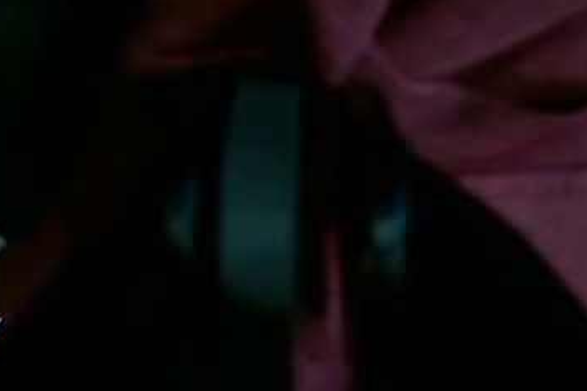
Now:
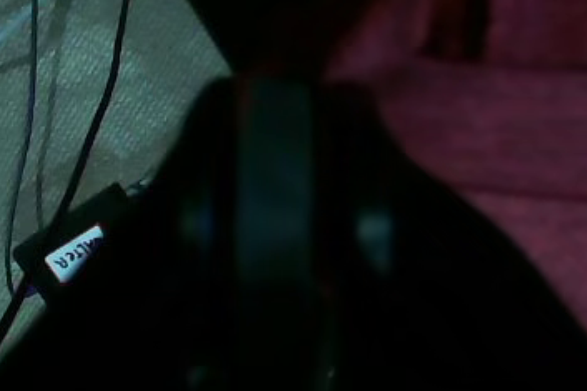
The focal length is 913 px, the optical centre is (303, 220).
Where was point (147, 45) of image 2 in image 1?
hidden
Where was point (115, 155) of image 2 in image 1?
hidden
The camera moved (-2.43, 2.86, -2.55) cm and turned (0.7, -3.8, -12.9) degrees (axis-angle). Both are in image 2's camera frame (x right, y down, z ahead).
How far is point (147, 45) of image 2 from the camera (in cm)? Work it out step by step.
Same point in image 1: hidden, so can't triangulate
Depth by eye ≈ 96.4 cm
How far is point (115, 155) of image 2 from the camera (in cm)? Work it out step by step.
Same point in image 1: hidden, so can't triangulate
Depth by eye ≈ 101.0 cm
